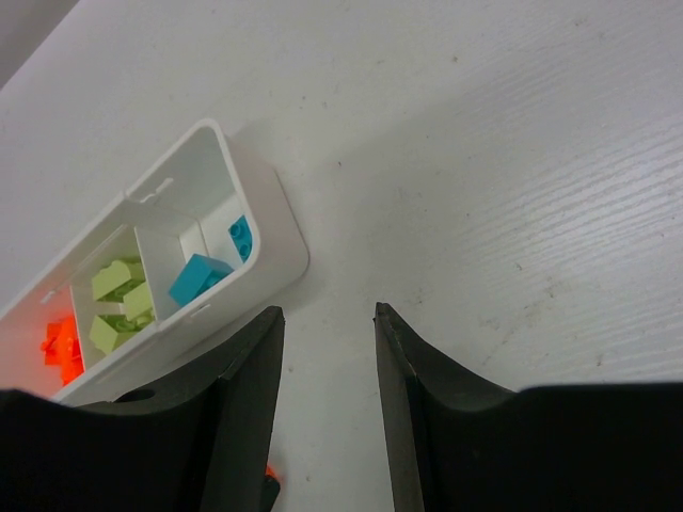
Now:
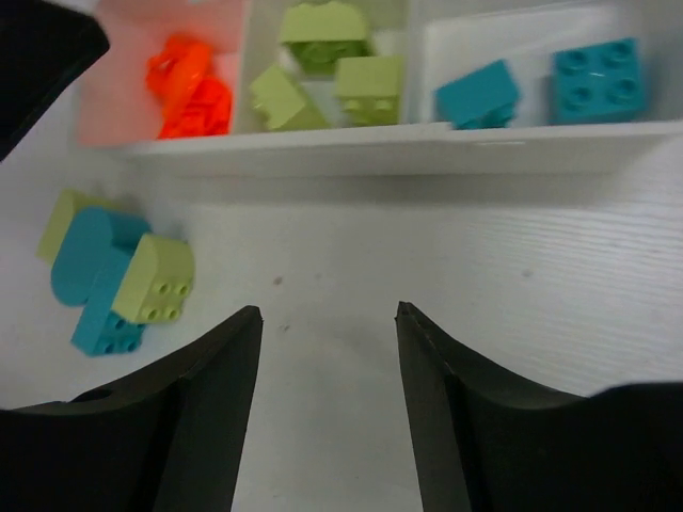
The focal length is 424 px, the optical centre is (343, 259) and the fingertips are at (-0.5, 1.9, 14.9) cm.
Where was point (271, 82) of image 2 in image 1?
[97, 328]
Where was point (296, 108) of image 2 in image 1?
[114, 337]
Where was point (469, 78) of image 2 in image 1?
[183, 273]
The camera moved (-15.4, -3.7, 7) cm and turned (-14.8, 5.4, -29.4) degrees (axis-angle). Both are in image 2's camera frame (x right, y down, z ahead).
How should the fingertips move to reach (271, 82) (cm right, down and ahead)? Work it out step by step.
Same point in image 1: (97, 328)
Lens distortion: small
With the camera's turn undone = (97, 328) rotated by (14.8, -5.4, 29.4) degrees = (59, 70)
Shift in x = 59 − 271 = -212 px
Pixels from centre = 59 − 343 = -284 px
Depth = (focal length × move right − pixels from centre × move ahead) ÷ shift = (424 × (-15.4) − (-284) × 7) ÷ (-212) = (-6529.6 − (-1988)) ÷ (-212) = -4541.6 ÷ (-212) = 21.4 cm
Right of the camera = (x − centre x) × depth ÷ focal length = (271 − 343) × 21.4 ÷ 424 = -3.6 cm
Down from the camera = (y − centre y) × depth ÷ focal length = (82 − 259) × 21.4 ÷ 424 = -8.9 cm
From the fingertips = (right, down, depth) − fingertips = (-3.6, -8.9, 21.4) − (-0.5, 1.9, 14.9) = (-3.1, -10.8, 6.5) cm
Between the fingers? no
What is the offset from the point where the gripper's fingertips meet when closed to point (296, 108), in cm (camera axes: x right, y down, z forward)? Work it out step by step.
Same point in image 1: (114, 337)
Lens distortion: small
With the camera's turn undone = (114, 337) rotated by (14.8, -5.4, 29.4) degrees = (74, 89)
Shift in x = 74 − 296 = -222 px
Pixels from centre = 74 − 343 = -269 px
Depth = (focal length × move right − pixels from centre × move ahead) ÷ shift = (424 × (-15.4) − (-269) × 7) ÷ (-222) = (-6529.6 − (-1883)) ÷ (-222) = -4646.6 ÷ (-222) = 20.9 cm
Right of the camera = (x − centre x) × depth ÷ focal length = (296 − 343) × 20.9 ÷ 424 = -2.3 cm
Down from the camera = (y − centre y) × depth ÷ focal length = (108 − 259) × 20.9 ÷ 424 = -7.4 cm
From the fingertips = (right, down, depth) − fingertips = (-2.3, -7.4, 20.9) − (-0.5, 1.9, 14.9) = (-1.8, -9.3, 6.0) cm
Between the fingers? no
